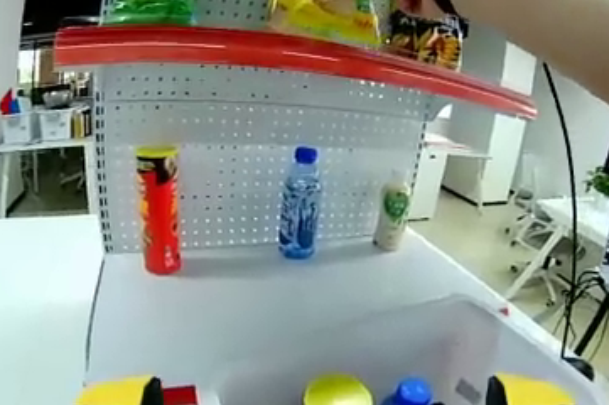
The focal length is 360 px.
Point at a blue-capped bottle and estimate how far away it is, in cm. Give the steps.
Location: (302, 188)
Edge pixels: (294, 257), (307, 148)
Size in the image = √((307 - 294)² + (257 - 148)²) = 110 px
Physical size ≈ 20.5 cm
Distance from the camera = focal length × physical size / size in the image = 360 × 20.5 / 110 = 67.1 cm
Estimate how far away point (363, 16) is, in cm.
40.0
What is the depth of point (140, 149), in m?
0.499
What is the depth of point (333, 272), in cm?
65.6
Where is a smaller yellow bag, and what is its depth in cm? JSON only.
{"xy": [333, 7], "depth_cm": 38.6}
